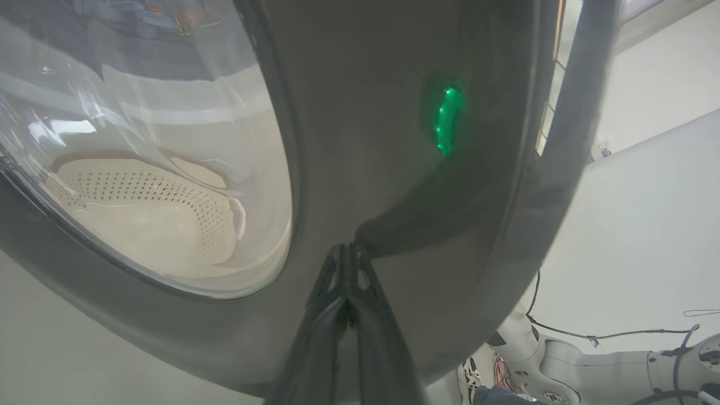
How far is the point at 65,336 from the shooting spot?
16.86 inches

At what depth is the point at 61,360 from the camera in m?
0.411

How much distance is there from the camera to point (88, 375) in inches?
16.67

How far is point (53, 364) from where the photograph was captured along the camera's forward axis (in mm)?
402

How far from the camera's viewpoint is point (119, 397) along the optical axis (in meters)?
0.434

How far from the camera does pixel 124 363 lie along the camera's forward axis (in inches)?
18.30

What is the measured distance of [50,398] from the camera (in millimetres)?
378
